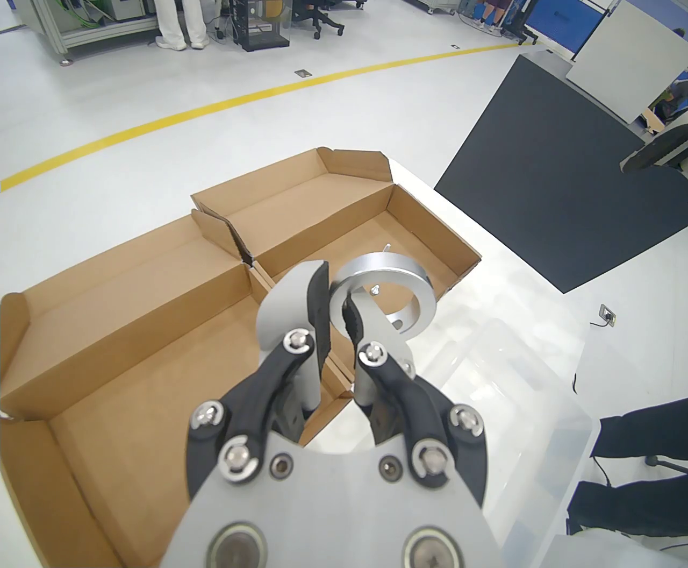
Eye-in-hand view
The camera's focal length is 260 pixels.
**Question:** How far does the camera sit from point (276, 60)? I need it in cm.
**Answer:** 222.1 centimeters

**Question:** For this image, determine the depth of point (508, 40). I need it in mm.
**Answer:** 4576 millimeters

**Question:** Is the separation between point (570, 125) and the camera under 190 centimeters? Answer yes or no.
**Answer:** yes

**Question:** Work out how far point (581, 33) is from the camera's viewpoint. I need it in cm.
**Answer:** 394.9 centimeters

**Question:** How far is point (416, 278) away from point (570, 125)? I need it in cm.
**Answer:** 109.6 centimeters

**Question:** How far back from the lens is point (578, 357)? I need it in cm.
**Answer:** 46.1 centimeters

